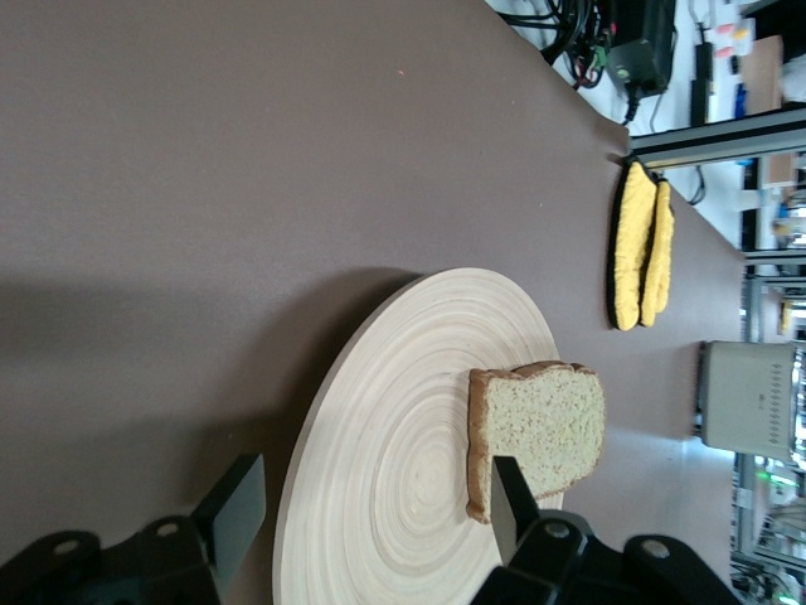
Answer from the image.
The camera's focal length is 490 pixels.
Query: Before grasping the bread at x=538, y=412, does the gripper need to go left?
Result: no
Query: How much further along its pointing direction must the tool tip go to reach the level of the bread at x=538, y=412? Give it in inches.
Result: 8.9
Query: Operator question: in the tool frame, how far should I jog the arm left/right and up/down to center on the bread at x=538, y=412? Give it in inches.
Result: 4.6 to the right, 1.7 down
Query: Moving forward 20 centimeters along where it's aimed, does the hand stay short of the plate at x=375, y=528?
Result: no
